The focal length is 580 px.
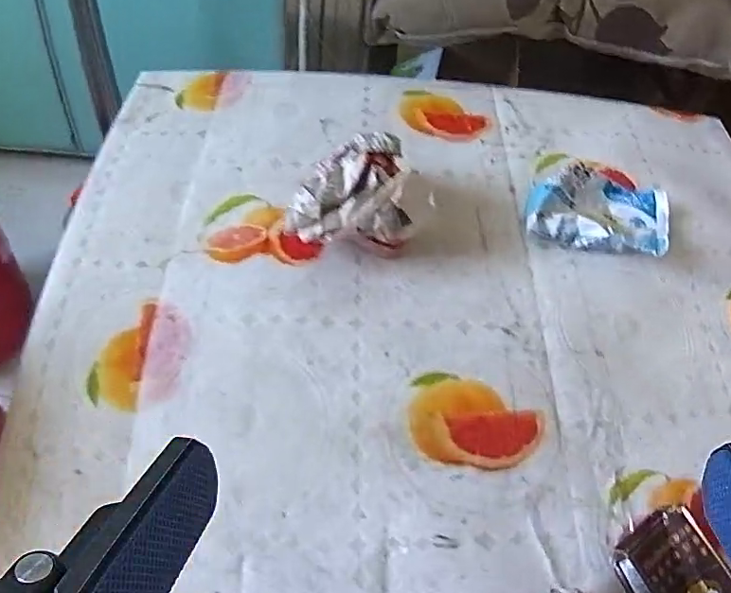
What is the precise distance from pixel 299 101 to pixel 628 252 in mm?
276

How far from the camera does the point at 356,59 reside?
517 mm

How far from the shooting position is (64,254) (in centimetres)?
35.0

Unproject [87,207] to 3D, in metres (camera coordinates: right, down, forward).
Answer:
(-0.197, -0.059, 0.374)

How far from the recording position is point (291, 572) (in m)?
0.253

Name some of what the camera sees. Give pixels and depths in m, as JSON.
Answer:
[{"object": "blue-white snack bag", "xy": [600, 216], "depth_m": 0.384}, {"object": "fruit-print table", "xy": [373, 329], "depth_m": 0.333}, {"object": "crumpled silver wrapper", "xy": [354, 201], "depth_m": 0.323}, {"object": "brown box", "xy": [676, 570], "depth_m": 0.237}]

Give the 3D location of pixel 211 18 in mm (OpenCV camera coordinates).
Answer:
(-231, -387, 741)

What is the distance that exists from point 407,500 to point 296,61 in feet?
1.372

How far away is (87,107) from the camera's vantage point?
0.903 meters

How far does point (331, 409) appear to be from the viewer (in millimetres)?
303

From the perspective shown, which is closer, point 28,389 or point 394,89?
point 28,389

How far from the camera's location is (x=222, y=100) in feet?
1.451

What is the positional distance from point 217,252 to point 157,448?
0.129 m

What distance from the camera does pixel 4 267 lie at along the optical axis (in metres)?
0.728

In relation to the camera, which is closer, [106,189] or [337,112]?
[106,189]

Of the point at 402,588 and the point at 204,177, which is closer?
the point at 402,588

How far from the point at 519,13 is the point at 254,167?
0.419 meters

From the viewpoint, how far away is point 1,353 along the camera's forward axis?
0.772m
